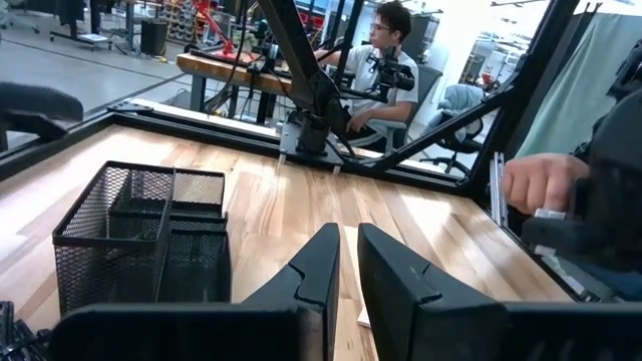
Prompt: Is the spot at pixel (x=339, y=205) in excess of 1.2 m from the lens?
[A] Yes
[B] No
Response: B

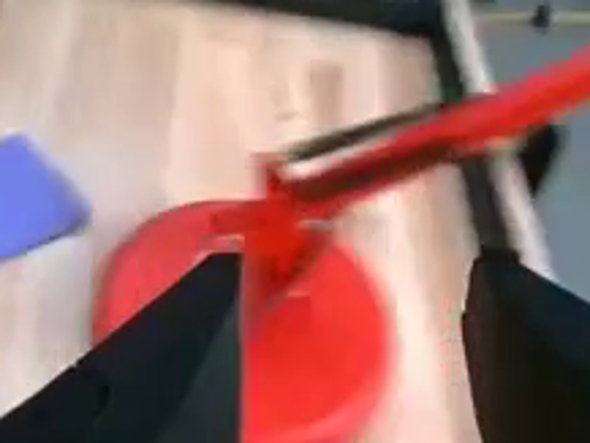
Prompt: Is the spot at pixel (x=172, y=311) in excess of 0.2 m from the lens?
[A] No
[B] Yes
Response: A

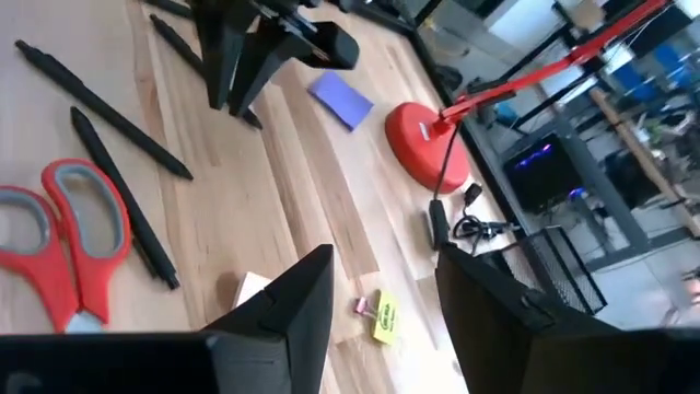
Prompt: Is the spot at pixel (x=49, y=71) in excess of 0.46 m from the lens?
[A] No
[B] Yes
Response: A

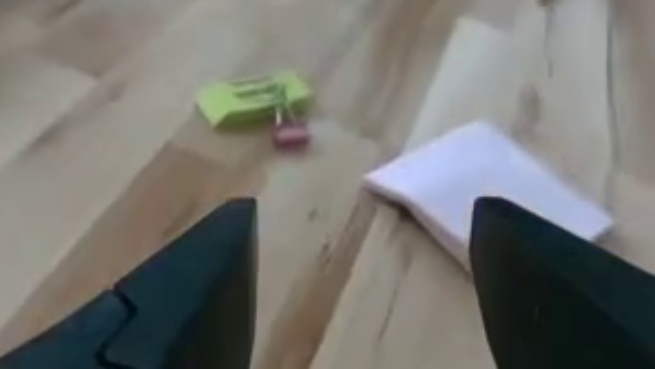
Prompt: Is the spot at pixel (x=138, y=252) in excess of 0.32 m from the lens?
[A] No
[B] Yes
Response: A

